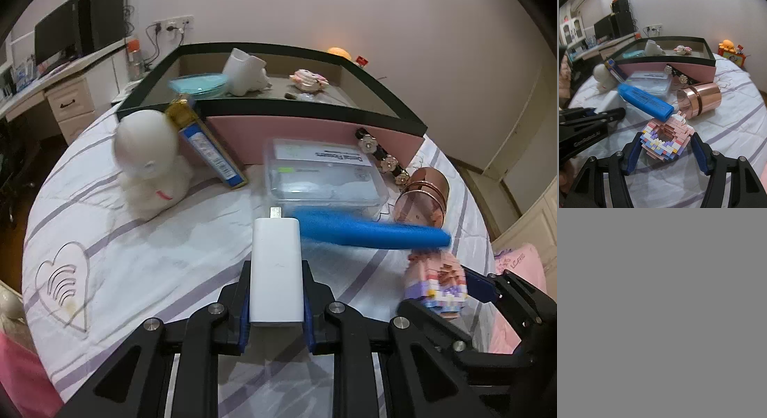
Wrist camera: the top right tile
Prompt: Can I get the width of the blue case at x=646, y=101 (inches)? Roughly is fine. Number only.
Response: 1

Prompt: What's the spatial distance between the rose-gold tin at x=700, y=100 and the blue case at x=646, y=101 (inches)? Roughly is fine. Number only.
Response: 3

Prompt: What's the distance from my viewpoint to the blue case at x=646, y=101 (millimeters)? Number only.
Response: 112

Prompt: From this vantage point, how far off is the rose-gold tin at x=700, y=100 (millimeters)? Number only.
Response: 122

